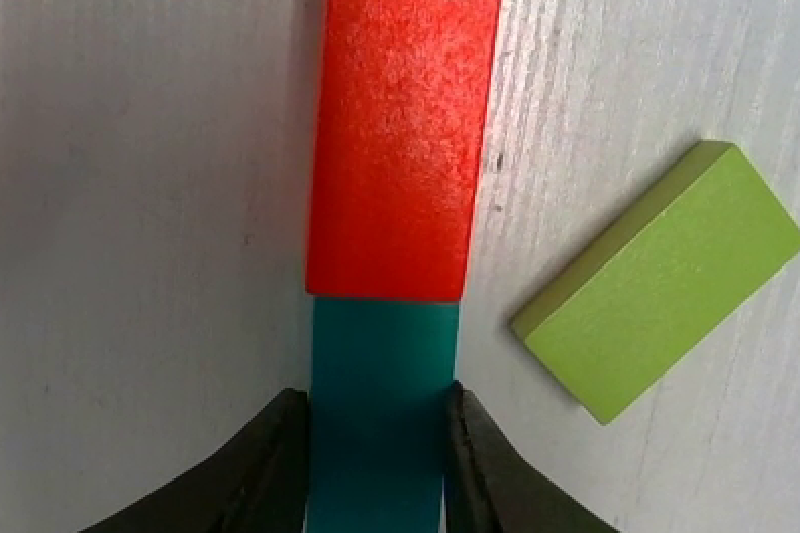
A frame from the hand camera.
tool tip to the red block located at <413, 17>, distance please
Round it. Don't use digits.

three inches

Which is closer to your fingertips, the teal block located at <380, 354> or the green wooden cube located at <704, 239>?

the teal block

